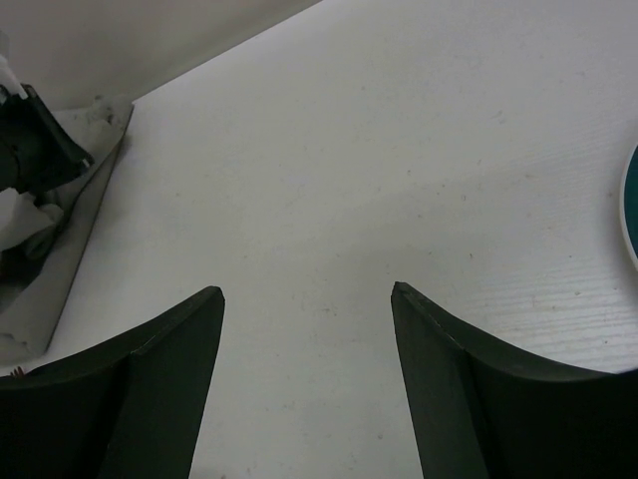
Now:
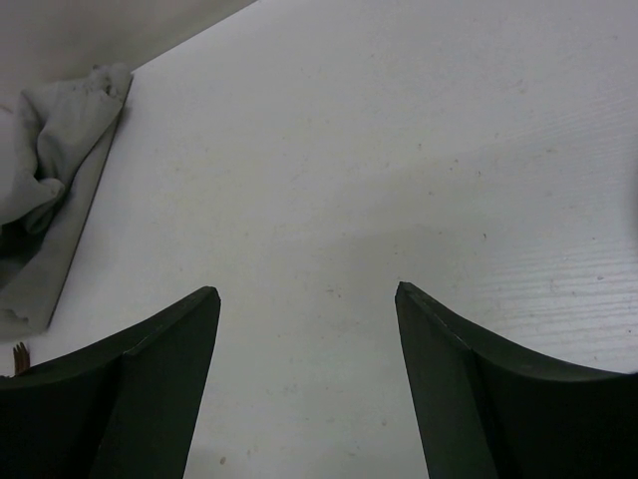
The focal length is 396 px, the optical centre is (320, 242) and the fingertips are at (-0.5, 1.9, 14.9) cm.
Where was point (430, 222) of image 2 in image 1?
[420, 243]
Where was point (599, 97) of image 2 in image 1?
[571, 127]
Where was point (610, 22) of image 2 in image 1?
[577, 60]
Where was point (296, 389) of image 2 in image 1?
[294, 406]
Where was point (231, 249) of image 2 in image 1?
[230, 271]
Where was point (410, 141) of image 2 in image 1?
[400, 167]
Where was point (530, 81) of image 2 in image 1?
[509, 112]
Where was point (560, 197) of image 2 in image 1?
[539, 218]
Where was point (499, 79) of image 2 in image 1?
[481, 110]
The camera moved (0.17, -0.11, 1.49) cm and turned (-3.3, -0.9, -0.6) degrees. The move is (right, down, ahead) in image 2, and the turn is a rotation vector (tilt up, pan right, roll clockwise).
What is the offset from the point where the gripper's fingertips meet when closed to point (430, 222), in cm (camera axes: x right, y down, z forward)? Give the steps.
Same point in image 1: (420, 243)
Lens distortion: small
Corrected for the turn = (420, 243) rotated by (3.3, 0.9, 0.6) degrees = (427, 221)
Shift in x = 427 - 430 = -3 px, too small to triangulate
Estimated depth ≈ 26.3 cm
Right of the camera = (x - centre x) · depth / focal length = (430 - 320) · 26.3 / 396 = 7.3 cm
Down from the camera = (y - centre y) · depth / focal length = (222 - 242) · 26.3 / 396 = -1.3 cm
Offset = (right, down, depth) - fingertips = (7.3, -1.3, 26.3) - (-0.5, 1.9, 14.9) = (7.8, -3.2, 11.4) cm
Would closing now pinch that exact spot? no
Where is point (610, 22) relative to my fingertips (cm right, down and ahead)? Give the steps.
Same point in image 1: (577, 60)
Lens distortion: small
Corrected for the turn = (577, 60) rotated by (3.3, 0.9, 0.6) degrees = (596, 32)
Shift in x = 596 - 610 = -14 px
Pixels from centre = 596 - 320 = 276 px
Depth = (focal length · move right - pixels from centre · move ahead) / shift = (396 · 0.17 - 276 · 1.49) / (-14) = (67.32 - 411.24) / (-14) = -343.92 / (-14) = 24.6 cm
Right of the camera ≈ 18.3 cm
Down from the camera ≈ -13.9 cm
Offset = (right, down, depth) - fingertips = (18.3, -13.9, 24.6) - (-0.5, 1.9, 14.9) = (18.8, -15.8, 9.7) cm
Would closing now pinch that exact spot? no
